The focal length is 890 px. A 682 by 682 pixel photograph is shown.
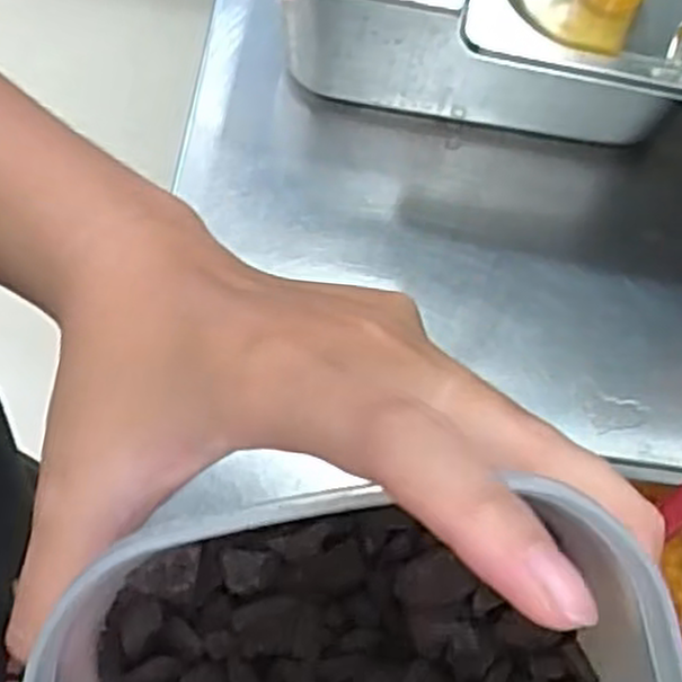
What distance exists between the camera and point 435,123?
0.627m

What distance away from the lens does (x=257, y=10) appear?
640mm

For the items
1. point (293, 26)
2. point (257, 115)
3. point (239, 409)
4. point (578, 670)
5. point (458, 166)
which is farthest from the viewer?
point (257, 115)

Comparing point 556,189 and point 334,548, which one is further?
point 556,189

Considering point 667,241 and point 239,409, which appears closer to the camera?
point 239,409

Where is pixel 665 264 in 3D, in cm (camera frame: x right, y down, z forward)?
(23.1, -5.5, 63.1)

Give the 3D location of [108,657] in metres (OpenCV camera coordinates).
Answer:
(-0.050, 0.069, 0.195)

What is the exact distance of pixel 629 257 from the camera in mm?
632

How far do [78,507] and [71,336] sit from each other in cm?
4.1

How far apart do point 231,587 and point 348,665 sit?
3.0 centimetres

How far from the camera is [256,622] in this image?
19.3cm

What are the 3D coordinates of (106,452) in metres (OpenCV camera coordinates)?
(-0.052, 0.025, 0.198)

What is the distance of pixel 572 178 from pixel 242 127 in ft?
0.888

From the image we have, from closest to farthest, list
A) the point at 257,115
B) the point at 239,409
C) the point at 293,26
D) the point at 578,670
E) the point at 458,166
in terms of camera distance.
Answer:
the point at 239,409, the point at 578,670, the point at 293,26, the point at 458,166, the point at 257,115

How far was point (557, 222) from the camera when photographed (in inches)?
24.76

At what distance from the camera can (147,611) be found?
0.190m

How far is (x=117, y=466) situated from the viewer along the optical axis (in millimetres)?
196

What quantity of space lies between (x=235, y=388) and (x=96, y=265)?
0.062 meters

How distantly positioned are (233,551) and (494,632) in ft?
0.214

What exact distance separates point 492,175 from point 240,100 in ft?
0.728

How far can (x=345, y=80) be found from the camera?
590 mm

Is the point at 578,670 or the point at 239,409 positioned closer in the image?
the point at 239,409

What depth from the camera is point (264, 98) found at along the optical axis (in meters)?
0.705
